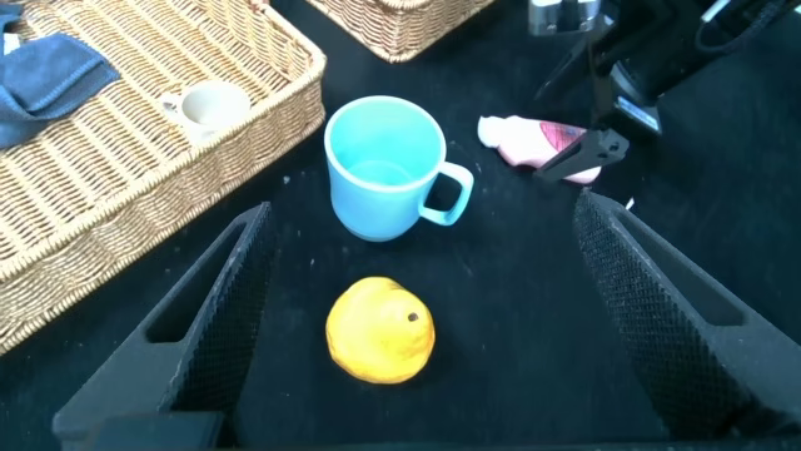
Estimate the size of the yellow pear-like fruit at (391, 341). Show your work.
Physical span ≈ 7.0 cm
Endpoints: (335, 302), (425, 364)
Span in the image = sqrt((425 - 335)^2 + (364 - 302)^2) = 109 px
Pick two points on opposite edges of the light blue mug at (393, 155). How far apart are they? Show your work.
Physical span ≈ 9.7 cm
Endpoints: (379, 96), (411, 225)
Span in the image = sqrt((411 - 379)^2 + (225 - 96)^2) = 133 px
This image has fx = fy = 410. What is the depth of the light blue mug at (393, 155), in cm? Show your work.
Depth = focal length * physical span / span in the image = 410 * 9.7 / 133 = 29.9 cm
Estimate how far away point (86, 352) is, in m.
0.272
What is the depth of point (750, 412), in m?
0.064
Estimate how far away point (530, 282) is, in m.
0.336
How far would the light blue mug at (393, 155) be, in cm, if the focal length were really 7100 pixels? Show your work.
Depth = focal length * physical span / span in the image = 7100 * 9.7 / 133 = 517.8 cm
